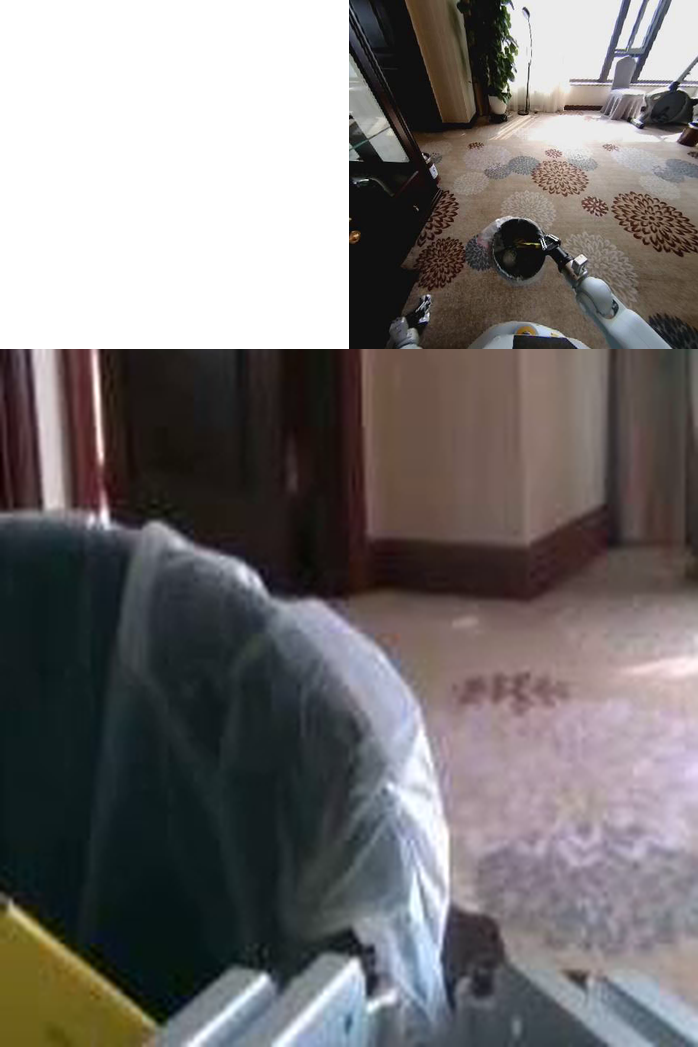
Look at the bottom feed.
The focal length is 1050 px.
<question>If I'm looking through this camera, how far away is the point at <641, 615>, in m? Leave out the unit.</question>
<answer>2.249</answer>
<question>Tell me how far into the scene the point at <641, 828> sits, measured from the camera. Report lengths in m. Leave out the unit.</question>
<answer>1.345</answer>
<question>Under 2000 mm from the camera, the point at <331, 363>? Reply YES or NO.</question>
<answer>NO</answer>
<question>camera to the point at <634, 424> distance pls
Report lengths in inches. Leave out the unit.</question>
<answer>111.5</answer>
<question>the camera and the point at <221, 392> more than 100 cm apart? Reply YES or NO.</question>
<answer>YES</answer>
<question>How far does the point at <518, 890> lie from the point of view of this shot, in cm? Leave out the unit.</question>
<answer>122.6</answer>
